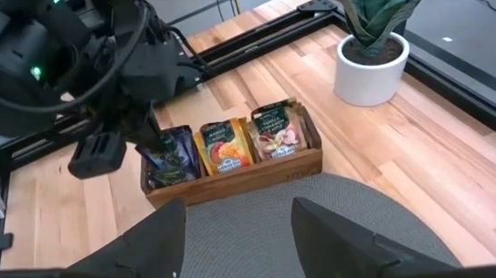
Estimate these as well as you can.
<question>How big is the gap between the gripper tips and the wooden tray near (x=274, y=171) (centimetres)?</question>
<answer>29.7 centimetres</answer>
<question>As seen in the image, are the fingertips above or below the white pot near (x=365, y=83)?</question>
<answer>Below</answer>
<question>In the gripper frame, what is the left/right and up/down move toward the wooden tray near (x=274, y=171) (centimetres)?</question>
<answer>Right 7.0 centimetres; down 10.0 centimetres</answer>
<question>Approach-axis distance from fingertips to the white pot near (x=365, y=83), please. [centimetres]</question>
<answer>34.8 centimetres</answer>
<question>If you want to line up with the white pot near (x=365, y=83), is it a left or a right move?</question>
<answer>Right</answer>
